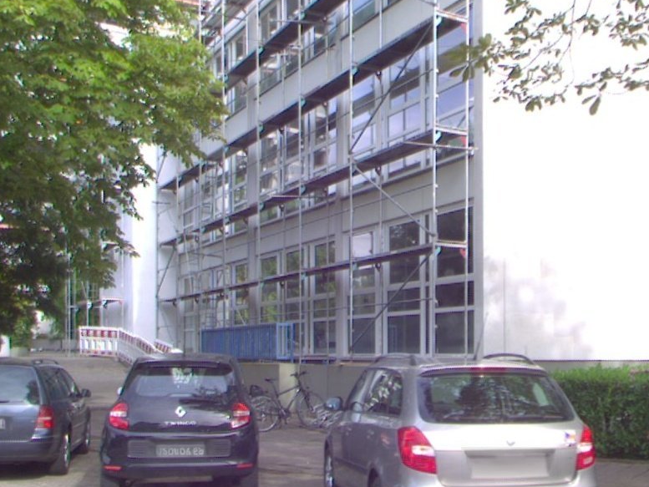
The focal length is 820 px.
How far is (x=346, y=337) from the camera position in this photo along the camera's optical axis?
64.2ft

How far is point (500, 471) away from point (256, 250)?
19461mm

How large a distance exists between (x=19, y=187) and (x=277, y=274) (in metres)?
7.82

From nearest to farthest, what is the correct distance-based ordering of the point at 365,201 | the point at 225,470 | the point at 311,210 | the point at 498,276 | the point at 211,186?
the point at 225,470 → the point at 498,276 → the point at 365,201 → the point at 311,210 → the point at 211,186

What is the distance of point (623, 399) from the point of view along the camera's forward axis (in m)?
12.4

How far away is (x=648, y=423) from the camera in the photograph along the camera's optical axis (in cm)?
1063

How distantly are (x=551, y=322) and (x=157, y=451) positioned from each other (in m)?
9.38

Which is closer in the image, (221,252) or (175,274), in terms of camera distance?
(221,252)

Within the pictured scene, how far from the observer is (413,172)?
1743 cm

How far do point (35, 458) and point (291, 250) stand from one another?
13.4m

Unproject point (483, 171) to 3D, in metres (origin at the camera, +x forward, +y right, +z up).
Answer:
(15.15, 2.92, 1.27)

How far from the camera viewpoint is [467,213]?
49.6 ft

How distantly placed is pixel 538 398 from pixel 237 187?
829 inches

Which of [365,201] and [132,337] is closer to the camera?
[365,201]

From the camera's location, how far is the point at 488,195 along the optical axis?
15102 millimetres

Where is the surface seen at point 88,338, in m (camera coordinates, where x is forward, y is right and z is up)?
(30.25, -8.53, -3.34)

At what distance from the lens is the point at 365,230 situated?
750 inches

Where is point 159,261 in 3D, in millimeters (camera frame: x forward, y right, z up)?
(30988, -6048, -653)

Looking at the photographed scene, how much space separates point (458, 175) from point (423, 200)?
1.23 m

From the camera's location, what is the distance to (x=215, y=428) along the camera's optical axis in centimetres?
846

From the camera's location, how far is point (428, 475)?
5.54m

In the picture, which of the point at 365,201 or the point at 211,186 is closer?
the point at 365,201

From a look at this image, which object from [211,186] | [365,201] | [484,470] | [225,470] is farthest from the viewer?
[211,186]
